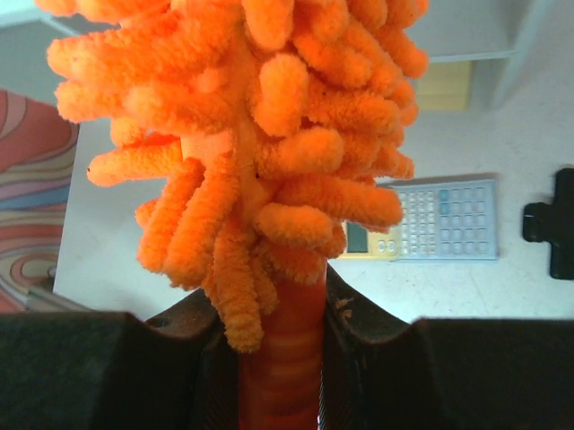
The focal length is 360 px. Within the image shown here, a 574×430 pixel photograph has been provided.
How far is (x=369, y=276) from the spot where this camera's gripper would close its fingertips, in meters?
0.26

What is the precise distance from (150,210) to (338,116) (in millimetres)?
48

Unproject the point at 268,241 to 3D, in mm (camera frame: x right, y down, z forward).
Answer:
(-4, 5, 80)

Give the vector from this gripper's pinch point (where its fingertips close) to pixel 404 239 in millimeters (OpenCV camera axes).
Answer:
(123, 4, 213)

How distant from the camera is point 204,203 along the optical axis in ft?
0.23

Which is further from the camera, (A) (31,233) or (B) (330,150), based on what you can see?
(A) (31,233)

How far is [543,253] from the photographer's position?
0.33 meters

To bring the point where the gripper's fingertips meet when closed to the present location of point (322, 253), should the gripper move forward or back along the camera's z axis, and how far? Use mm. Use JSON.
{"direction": "back", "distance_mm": 65}

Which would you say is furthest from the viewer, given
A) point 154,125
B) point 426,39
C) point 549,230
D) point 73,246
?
point 73,246

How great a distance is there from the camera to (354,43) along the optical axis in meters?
0.07

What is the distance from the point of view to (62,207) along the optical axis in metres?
0.66

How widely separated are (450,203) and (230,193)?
325 millimetres

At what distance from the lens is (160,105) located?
0.200 feet

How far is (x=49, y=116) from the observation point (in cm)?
61.1

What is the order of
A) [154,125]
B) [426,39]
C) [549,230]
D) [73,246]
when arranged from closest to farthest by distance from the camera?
[154,125]
[426,39]
[549,230]
[73,246]

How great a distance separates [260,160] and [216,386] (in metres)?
0.04

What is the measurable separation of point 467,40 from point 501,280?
0.22 meters

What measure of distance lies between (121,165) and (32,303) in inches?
27.92

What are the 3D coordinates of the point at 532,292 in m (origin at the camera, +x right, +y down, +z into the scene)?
(0.231, 0.069, 0.330)

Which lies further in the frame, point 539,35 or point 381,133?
point 539,35

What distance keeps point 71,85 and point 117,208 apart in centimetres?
53.5

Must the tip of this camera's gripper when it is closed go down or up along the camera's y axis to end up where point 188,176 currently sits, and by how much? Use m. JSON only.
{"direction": "up", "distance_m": 0.026}

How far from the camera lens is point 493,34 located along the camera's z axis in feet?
0.80

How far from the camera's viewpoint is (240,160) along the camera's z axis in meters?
0.07

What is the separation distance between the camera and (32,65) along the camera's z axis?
475 mm

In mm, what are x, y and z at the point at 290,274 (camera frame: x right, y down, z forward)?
(1, 13, 81)

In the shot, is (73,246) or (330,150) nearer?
(330,150)
